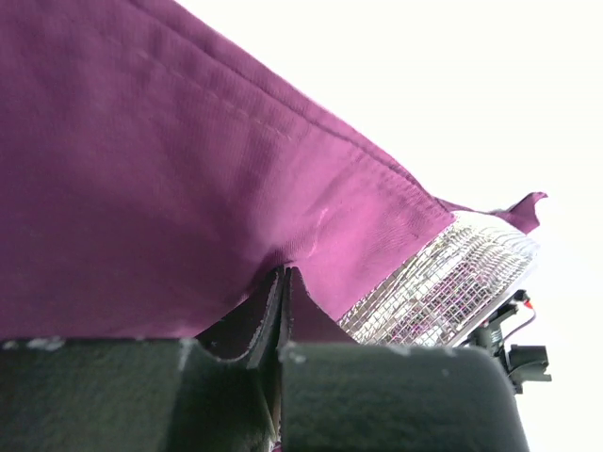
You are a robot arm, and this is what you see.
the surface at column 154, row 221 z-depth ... 12.0 cm
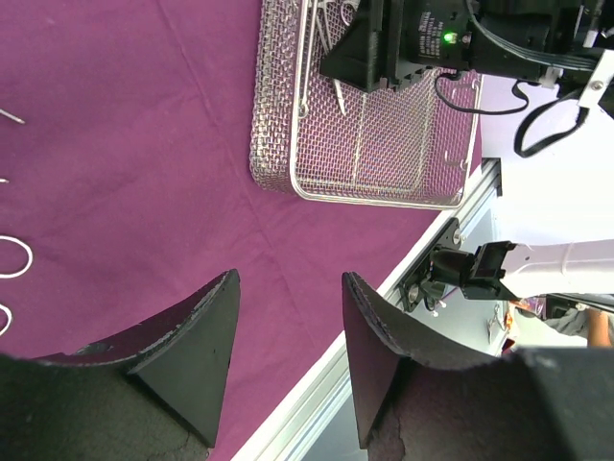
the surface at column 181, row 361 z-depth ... 8.1 cm
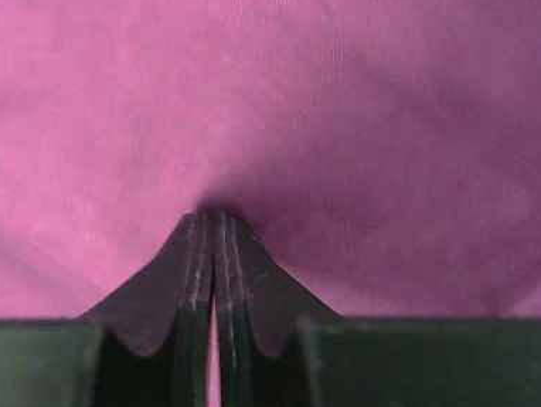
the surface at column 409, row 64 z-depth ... 11.2 cm
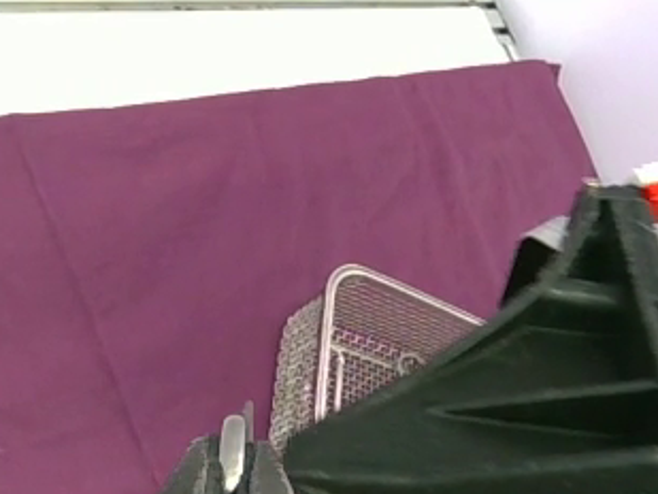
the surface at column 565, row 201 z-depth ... 81.7 cm
